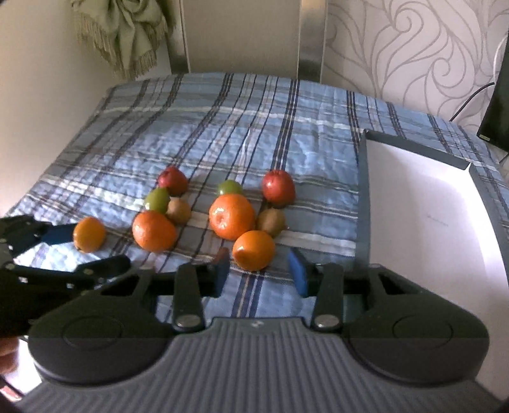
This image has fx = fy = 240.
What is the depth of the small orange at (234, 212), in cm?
20.3
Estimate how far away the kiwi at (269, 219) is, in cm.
20.8
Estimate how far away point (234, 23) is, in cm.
43.4
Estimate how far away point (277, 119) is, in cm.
35.2
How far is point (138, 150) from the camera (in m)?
0.30
